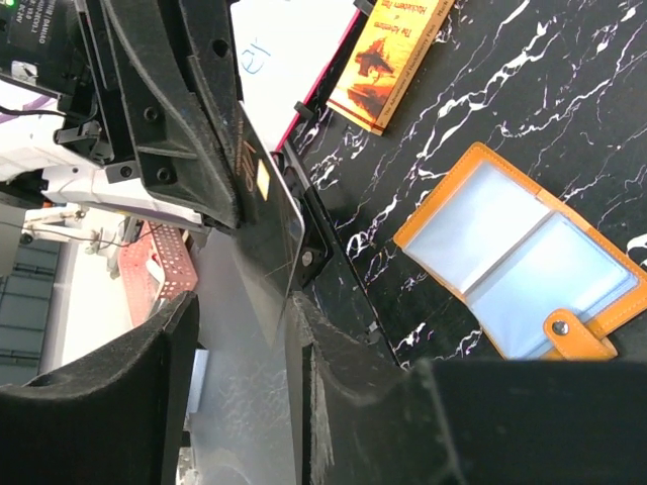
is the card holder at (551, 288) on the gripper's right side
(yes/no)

yes

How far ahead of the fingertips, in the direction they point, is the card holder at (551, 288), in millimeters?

81mm

